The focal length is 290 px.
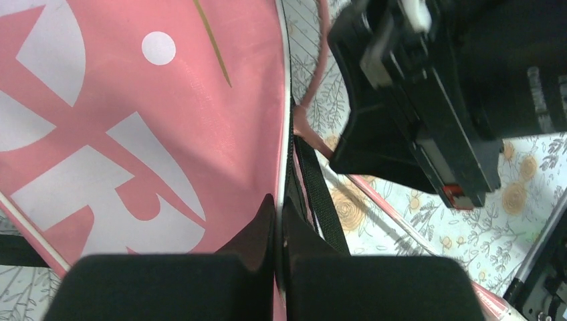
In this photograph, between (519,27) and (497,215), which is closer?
(519,27)

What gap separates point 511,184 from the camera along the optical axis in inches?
12.90

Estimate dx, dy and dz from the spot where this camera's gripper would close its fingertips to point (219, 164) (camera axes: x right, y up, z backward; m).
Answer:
(-0.044, 0.018, -0.056)

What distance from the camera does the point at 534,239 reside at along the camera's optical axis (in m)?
0.346

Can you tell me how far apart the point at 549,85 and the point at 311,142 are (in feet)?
0.563

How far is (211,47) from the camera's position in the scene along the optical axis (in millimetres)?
200

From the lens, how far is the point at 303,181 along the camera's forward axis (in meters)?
0.243

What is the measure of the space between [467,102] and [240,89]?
139mm

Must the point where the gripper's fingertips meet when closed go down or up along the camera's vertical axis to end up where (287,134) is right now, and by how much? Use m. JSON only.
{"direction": "up", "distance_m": 0.033}

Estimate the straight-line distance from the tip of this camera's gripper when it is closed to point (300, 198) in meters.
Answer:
0.094

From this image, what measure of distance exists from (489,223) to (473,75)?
298mm

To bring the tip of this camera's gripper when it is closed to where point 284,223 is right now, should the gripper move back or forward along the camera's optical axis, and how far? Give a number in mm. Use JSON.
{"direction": "back", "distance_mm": 45}

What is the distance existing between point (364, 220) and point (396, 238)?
4.4cm

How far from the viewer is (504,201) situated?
0.326m

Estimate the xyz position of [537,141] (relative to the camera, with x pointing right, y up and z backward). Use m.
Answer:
(0.299, 0.026, -0.337)

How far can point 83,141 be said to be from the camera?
196mm

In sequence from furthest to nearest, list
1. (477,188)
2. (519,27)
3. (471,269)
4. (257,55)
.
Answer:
1. (471,269)
2. (257,55)
3. (477,188)
4. (519,27)

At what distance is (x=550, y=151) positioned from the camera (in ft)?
1.133

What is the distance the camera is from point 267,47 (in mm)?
181

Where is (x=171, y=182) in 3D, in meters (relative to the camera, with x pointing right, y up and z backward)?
(-0.084, -0.014, -0.211)

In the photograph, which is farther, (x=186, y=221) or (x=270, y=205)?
(x=186, y=221)

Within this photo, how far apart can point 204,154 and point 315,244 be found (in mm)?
142

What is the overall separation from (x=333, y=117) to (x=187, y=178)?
133 mm

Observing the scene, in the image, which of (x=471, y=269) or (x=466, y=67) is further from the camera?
(x=471, y=269)

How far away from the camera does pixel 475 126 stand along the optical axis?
0.101 m

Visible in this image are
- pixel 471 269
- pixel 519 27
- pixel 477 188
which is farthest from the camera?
pixel 471 269

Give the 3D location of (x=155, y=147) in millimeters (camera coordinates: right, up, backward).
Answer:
(-94, 12, -207)
